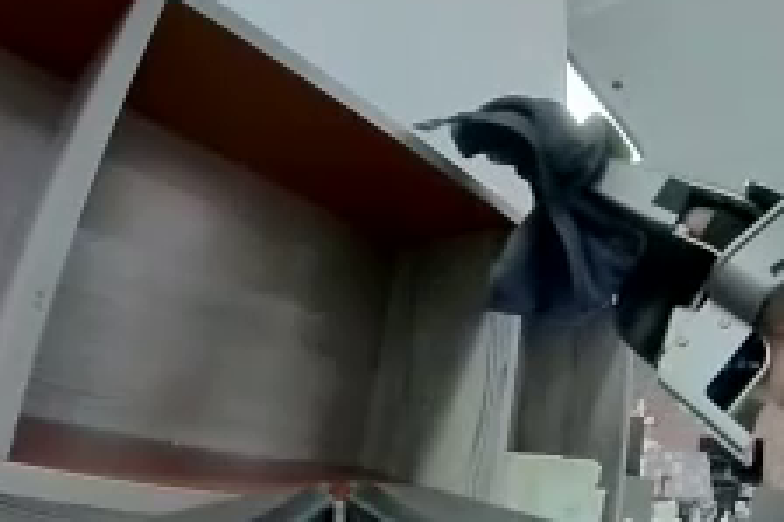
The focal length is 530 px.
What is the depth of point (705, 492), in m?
2.04
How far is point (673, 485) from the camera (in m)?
2.14
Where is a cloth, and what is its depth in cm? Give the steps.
Location: (565, 261)
Edge pixels: (510, 96), (589, 314)
Apparent size = √((589 − 510)² + (314 − 96)²) = 232 px
Actual size ≈ 14.8 cm
Distance from the camera = focal length × actual size ÷ apparent size = 530 × 14.8 ÷ 232 = 33.8 cm
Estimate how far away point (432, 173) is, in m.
0.34
